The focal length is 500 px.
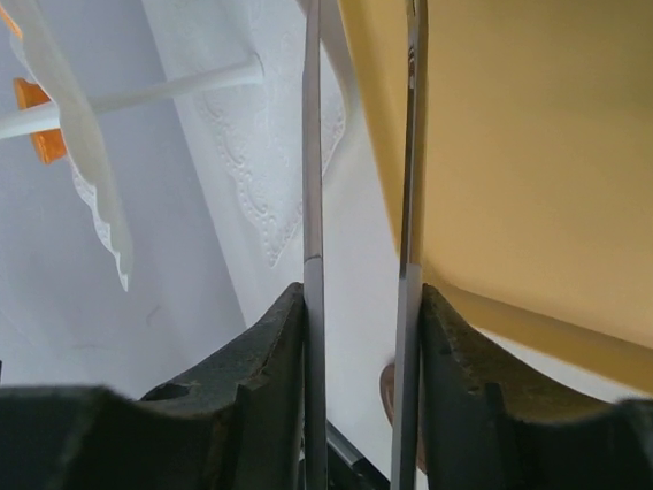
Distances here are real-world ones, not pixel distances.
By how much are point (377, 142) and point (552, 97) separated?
10.5cm

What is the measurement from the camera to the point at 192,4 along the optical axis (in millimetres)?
448

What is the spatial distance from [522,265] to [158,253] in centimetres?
66.4

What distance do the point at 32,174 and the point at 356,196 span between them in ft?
1.833

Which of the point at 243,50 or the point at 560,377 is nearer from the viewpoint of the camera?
the point at 560,377

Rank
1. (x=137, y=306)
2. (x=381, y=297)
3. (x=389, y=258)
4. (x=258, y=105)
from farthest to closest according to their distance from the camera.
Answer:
(x=137, y=306) → (x=258, y=105) → (x=381, y=297) → (x=389, y=258)

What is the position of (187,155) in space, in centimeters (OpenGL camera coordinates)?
(-20.8, 13.6, -77.2)

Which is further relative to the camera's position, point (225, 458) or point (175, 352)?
point (175, 352)

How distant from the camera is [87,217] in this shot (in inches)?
28.48

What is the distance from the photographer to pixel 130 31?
0.712m

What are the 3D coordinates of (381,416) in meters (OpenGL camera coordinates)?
(0.046, -0.142, -0.409)

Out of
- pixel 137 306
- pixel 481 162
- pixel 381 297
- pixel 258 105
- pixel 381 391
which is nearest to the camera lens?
pixel 481 162

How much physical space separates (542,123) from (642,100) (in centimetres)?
3.7

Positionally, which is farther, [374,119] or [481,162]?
[374,119]

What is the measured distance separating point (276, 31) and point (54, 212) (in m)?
0.515

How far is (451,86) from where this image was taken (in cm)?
19.9

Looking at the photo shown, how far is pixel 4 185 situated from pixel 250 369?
72.0 cm

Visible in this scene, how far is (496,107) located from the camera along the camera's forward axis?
18.1cm

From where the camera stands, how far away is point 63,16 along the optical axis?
675mm

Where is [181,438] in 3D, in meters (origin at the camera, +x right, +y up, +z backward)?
(-0.012, -0.016, -0.043)

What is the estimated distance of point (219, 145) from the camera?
547 millimetres

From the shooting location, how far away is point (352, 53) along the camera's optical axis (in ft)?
0.780

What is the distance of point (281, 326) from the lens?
0.107m
